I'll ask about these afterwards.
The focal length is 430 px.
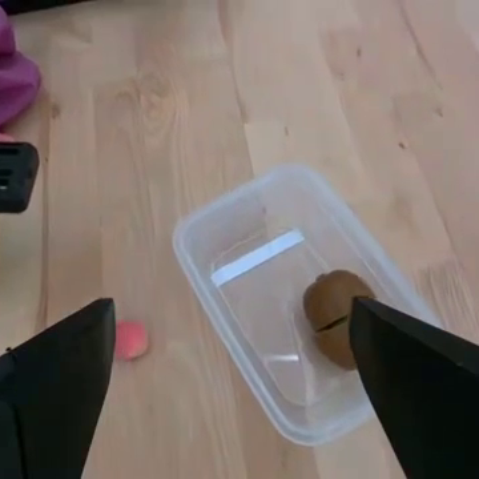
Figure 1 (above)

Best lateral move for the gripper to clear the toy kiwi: left.
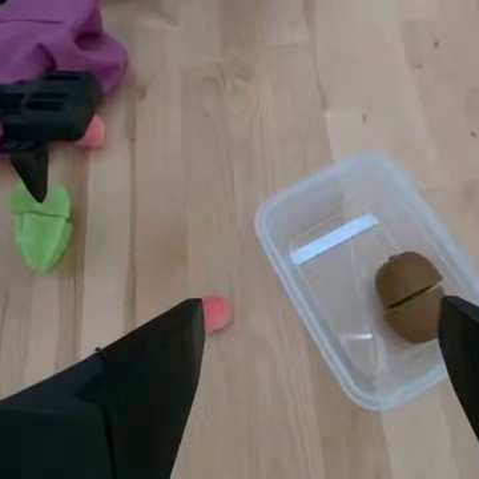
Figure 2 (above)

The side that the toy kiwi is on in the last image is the right.
